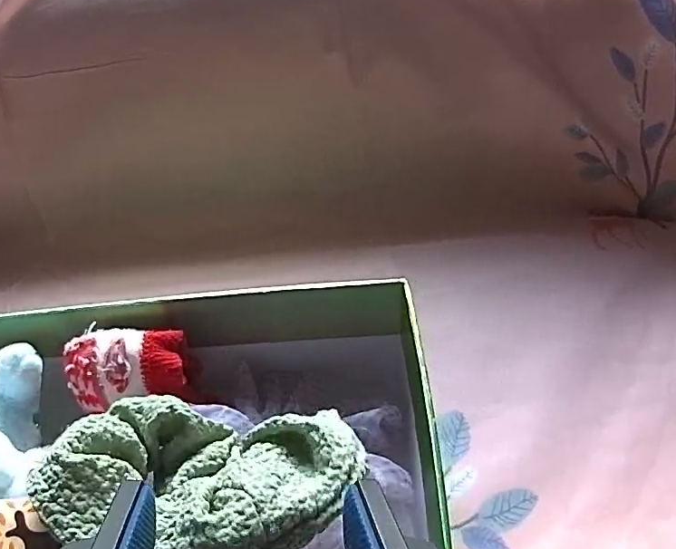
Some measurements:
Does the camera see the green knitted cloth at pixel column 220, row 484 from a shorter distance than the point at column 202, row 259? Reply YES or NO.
YES
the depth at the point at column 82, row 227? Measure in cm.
Around 38.9 centimetres
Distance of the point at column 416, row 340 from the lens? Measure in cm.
Around 21.1 centimetres
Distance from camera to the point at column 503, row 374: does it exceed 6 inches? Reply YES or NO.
YES
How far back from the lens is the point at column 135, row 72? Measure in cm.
Around 34.5 centimetres
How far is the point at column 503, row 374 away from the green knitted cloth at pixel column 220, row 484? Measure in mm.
Around 190 millimetres
